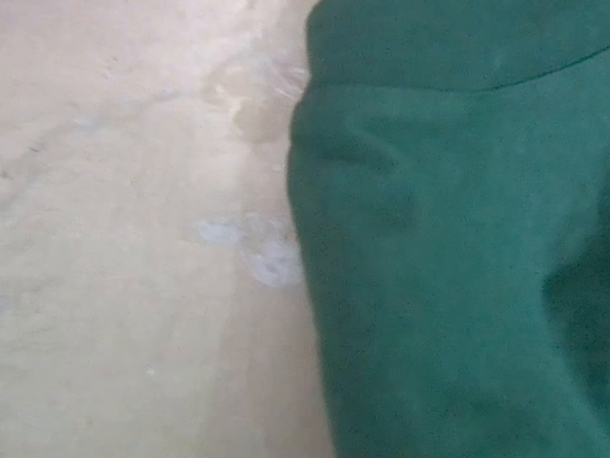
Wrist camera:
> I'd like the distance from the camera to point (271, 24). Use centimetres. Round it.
15 cm
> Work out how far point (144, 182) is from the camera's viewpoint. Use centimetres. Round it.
15 cm
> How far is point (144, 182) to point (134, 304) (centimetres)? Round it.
3 cm
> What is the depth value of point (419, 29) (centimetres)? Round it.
13 cm
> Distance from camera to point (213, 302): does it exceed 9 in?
no
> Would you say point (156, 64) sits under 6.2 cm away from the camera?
no
